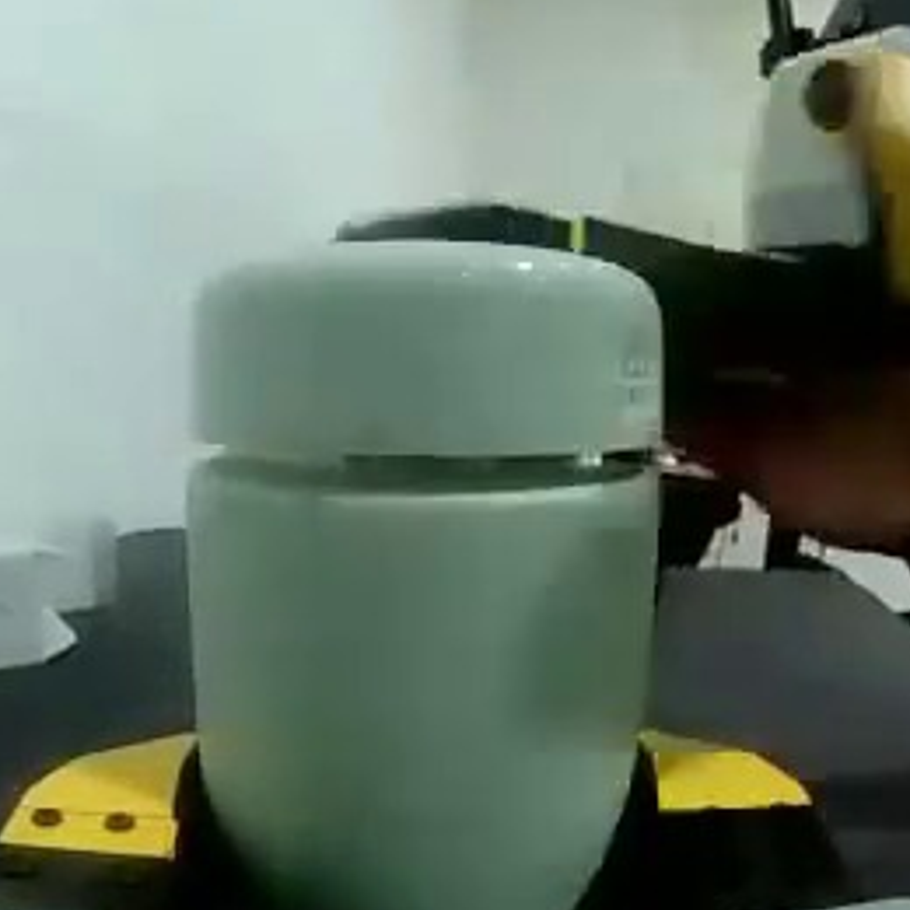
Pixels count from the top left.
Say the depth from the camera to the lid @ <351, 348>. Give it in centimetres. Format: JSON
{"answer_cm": 6.7}
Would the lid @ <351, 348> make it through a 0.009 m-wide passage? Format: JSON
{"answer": false}
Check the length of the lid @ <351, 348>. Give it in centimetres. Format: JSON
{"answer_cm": 5.0}
